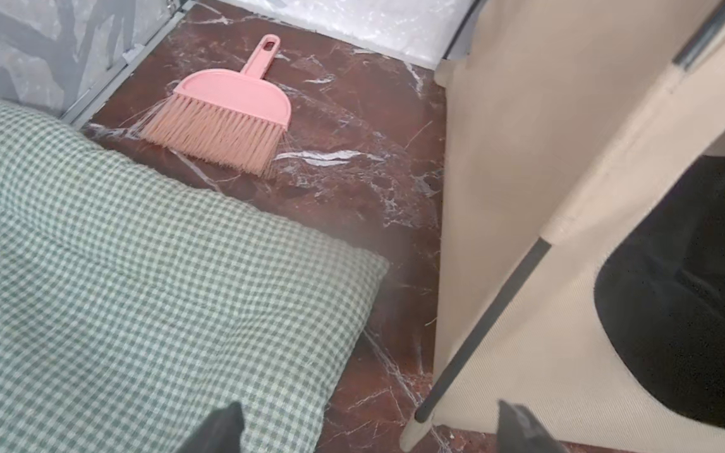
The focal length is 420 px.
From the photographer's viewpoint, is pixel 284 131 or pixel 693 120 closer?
pixel 693 120

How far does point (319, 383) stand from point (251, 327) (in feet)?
0.191

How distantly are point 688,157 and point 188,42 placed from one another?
1.622 feet

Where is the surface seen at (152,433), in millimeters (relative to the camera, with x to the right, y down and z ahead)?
(-124, 113, 265)

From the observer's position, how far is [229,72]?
45.5 centimetres

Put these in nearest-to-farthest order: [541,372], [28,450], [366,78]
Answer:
[541,372], [28,450], [366,78]

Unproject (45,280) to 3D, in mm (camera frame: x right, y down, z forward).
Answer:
(-225, 34, 308)

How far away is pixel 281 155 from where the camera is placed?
16.64 inches

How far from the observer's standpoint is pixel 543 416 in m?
0.244

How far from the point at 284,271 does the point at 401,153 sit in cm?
20.1

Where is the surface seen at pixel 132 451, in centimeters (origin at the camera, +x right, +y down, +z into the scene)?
(-13.2, 11.9, 25.6)

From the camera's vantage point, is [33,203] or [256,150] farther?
[256,150]

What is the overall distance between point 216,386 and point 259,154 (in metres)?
0.210

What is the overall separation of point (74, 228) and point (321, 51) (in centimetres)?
32.7

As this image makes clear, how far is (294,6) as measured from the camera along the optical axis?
1.819 ft

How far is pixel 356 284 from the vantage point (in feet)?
1.041

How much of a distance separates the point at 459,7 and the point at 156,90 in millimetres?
364

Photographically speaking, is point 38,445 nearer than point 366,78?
Yes

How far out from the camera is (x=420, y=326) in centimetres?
36.0

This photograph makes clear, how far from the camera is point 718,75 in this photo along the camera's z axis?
0.409 ft

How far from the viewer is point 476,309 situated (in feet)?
0.712

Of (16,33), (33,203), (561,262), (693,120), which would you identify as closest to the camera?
(693,120)

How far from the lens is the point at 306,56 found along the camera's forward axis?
504mm
